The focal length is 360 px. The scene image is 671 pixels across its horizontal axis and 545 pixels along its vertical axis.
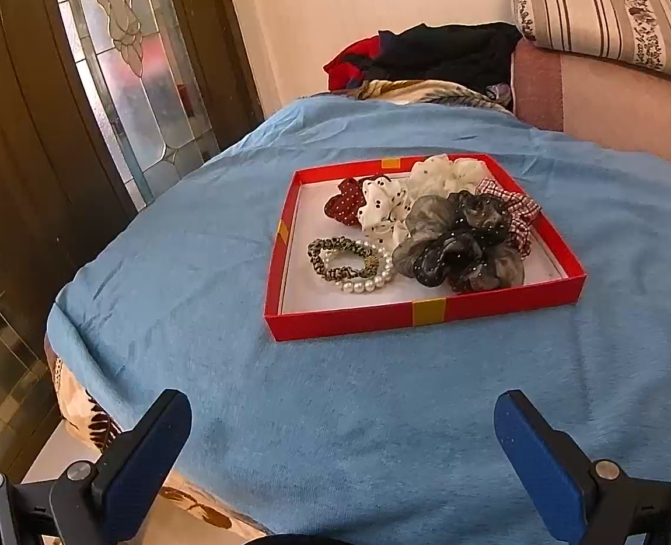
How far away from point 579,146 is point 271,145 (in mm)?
577

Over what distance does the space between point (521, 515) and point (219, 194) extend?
540 millimetres

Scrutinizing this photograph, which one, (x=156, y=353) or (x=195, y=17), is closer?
(x=156, y=353)

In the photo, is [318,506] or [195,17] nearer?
[318,506]

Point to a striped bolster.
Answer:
[656,27]

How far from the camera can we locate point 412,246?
0.29 meters

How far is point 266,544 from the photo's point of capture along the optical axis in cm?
15.6

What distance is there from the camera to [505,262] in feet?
0.85

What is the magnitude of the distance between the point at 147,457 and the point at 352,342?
0.20 m

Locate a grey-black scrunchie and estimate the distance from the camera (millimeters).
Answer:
(464, 248), 253 millimeters

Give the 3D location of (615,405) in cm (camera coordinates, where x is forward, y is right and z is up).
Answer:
(17.7, 19.1, -8.9)

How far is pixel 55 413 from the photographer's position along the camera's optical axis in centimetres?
67.7

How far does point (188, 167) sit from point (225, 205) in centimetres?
63.2

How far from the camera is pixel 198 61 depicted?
3.002 ft

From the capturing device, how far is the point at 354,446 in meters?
0.20

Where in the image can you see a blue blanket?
(405,394)

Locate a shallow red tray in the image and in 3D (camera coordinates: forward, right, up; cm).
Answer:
[347,322], at (26.7, 0.9, -3.8)

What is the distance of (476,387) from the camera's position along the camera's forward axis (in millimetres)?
219

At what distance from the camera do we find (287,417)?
0.757 feet

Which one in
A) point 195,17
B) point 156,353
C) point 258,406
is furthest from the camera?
point 195,17

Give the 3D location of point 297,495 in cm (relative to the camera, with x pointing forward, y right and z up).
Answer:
(19.0, -2.4, -13.7)
